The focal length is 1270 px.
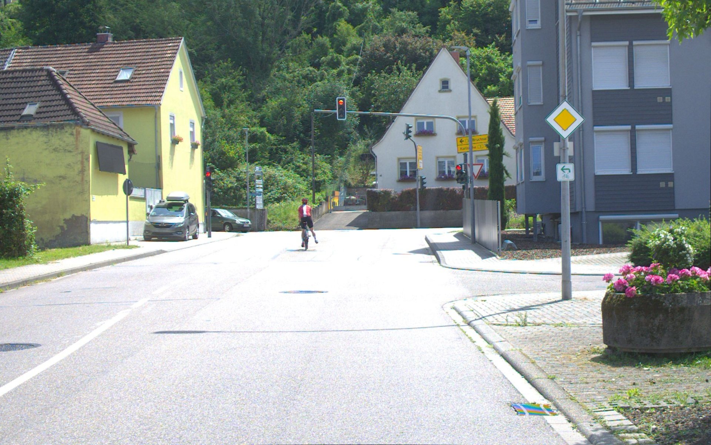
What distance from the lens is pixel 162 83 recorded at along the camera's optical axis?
5998 centimetres

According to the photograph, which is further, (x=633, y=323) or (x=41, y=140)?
(x=41, y=140)

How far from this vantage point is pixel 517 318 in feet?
52.8

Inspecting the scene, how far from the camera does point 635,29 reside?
39474mm

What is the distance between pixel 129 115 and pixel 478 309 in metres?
43.8

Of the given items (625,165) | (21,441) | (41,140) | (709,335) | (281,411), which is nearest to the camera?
(21,441)

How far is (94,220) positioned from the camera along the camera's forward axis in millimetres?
48384

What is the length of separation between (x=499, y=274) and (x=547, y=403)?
18.0 metres

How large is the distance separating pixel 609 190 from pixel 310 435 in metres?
32.4

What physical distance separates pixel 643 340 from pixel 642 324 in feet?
0.47

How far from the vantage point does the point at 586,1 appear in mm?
39235

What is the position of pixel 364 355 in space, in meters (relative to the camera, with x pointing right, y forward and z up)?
(0.11, 12.67, -1.37)

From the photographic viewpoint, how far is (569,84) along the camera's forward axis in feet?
144

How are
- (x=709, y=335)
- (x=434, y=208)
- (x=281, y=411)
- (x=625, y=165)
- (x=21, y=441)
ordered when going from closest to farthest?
1. (x=21, y=441)
2. (x=281, y=411)
3. (x=709, y=335)
4. (x=625, y=165)
5. (x=434, y=208)

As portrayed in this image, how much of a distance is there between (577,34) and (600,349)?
2968 centimetres

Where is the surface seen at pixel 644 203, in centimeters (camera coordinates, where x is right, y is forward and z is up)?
(905, 3945, 47)

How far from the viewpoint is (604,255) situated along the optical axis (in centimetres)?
3254

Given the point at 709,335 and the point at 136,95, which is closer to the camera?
the point at 709,335

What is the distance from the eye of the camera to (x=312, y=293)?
71.8 feet

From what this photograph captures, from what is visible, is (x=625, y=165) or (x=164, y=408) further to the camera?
(x=625, y=165)

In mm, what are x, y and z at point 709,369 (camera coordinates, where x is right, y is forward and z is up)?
(2963, 10562, -1248)

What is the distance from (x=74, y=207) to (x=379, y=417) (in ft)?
135

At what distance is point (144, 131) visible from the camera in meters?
59.4
